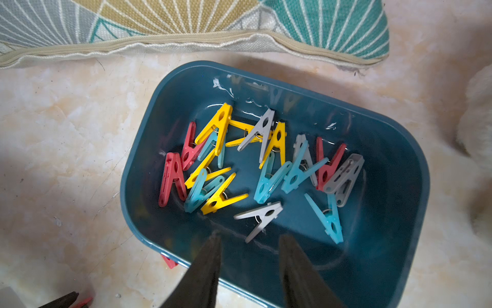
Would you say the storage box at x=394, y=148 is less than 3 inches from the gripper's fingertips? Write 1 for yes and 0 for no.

0

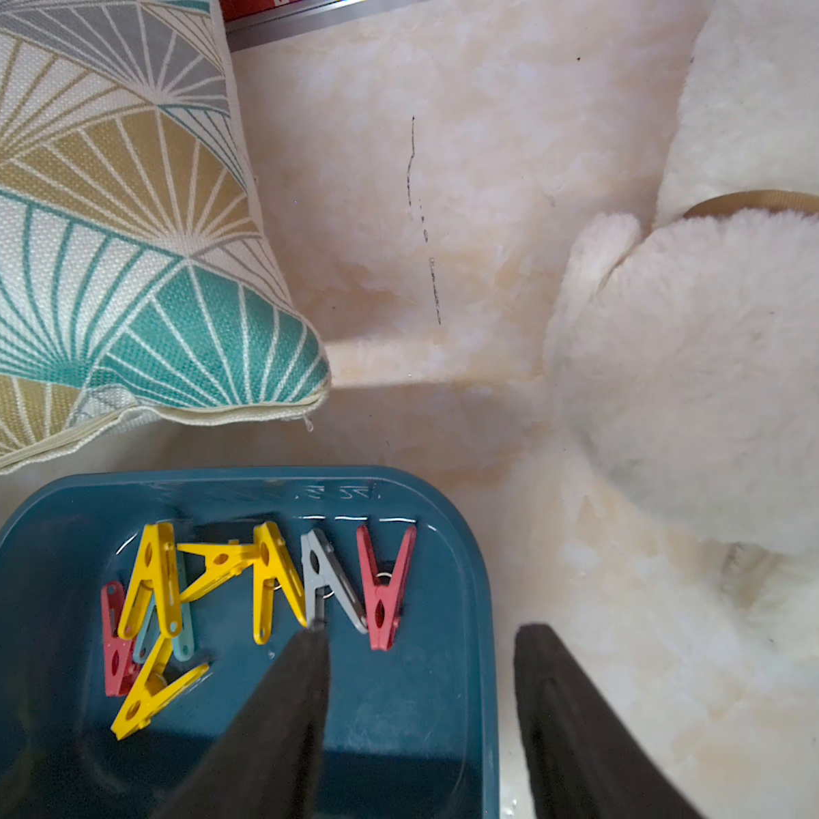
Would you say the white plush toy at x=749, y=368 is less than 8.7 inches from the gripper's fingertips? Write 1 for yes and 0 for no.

1

